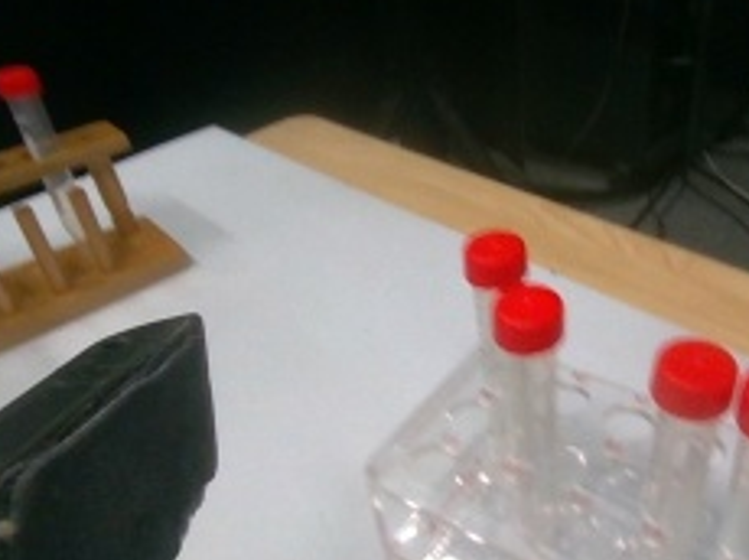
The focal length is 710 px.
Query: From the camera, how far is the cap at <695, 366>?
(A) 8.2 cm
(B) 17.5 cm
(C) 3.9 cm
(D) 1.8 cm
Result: (B) 17.5 cm
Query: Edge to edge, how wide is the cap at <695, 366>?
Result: 1.8 cm
